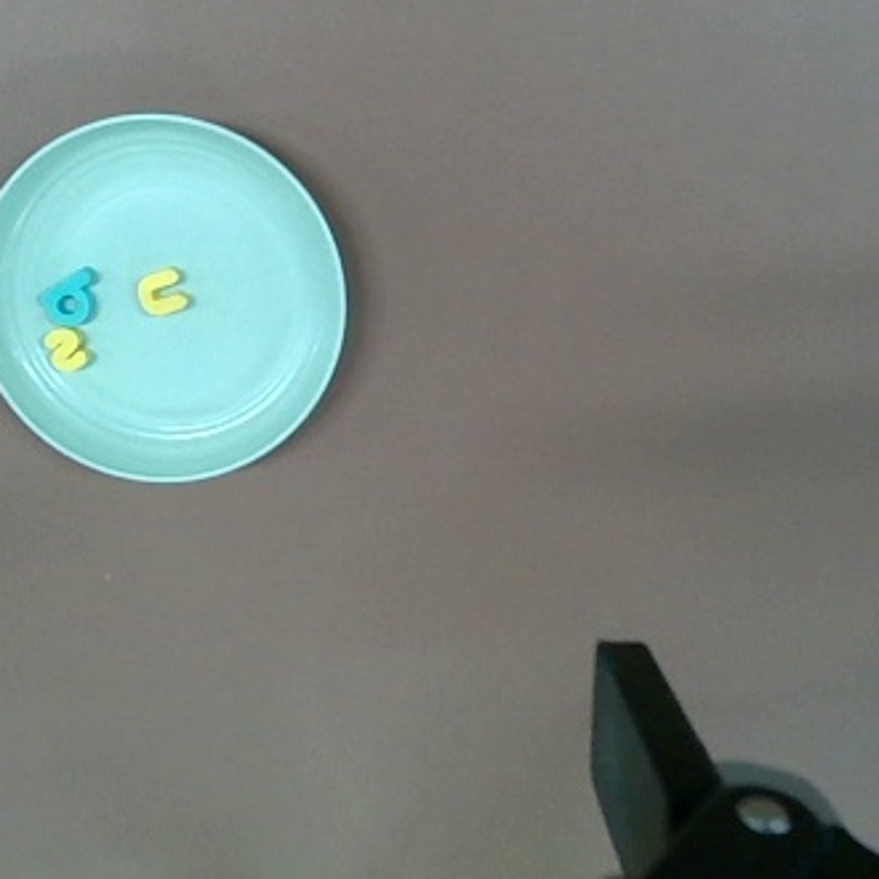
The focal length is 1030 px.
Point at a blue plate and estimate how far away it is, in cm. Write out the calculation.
Location: (187, 392)
Edges: (158, 115), (158, 480)
Apparent span = 480 − 115 = 365 px
Actual span ≈ 19.8 cm
Depth = focal length × actual span ÷ apparent span = 1030 × 19.8 ÷ 365 = 55.9 cm
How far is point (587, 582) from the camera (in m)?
0.596
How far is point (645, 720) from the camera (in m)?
0.123
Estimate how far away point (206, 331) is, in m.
0.566
